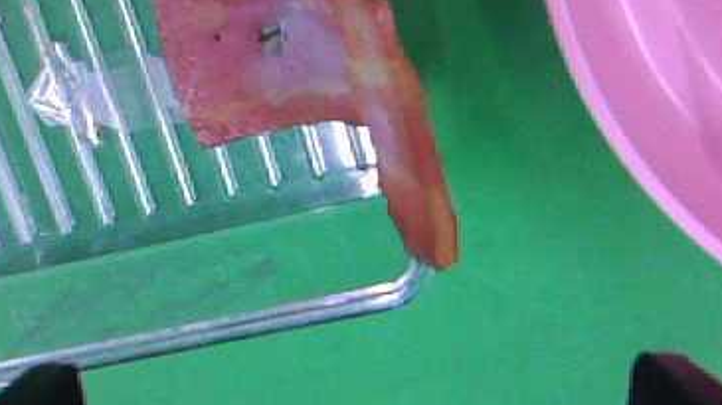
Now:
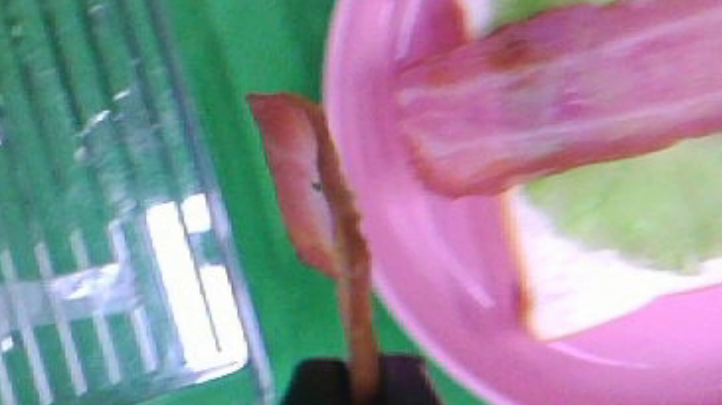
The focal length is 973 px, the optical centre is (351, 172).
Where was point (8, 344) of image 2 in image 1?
[97, 136]
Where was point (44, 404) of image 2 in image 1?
[146, 210]
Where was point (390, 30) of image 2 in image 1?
out of view
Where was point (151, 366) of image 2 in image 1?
[275, 177]
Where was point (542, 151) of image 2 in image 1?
out of view
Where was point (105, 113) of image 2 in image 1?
out of view
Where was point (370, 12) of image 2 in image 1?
out of view
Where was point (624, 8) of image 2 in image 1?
out of view
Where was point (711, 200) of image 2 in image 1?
out of view
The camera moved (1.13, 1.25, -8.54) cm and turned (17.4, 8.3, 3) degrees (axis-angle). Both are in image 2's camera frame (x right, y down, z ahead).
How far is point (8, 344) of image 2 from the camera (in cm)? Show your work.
In image 1: (97, 136)
Lens distortion: small
With the camera's turn undone = (97, 136) rotated by (-17.4, -8.3, -3) degrees = (-69, 463)
Shift in y = 463 − 344 = 119 px
Pixels from centre = 463 − 172 = 291 px
Depth = (focal length × move down − pixels from centre × move ahead) / shift = (973 × 1.25 − 291 × (-8.54)) / 119 = (1216.25 − (-2485.14)) / 119 = 3701.39 / 119 = 31.1 cm
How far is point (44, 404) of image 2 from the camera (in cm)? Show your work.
In image 1: (146, 210)
Lens distortion: small
With the camera's turn undone = (146, 210) rotated by (-17.4, -8.3, -3) degrees = (-16, 545)
Shift in y = 545 − 404 = 141 px
Pixels from centre = 545 − 172 = 373 px
Depth = (focal length × move down − pixels from centre × move ahead) / shift = (973 × 1.25 − 373 × (-8.54)) / 141 = (1216.25 − (-3185.42)) / 141 = 4401.67 / 141 = 31.2 cm
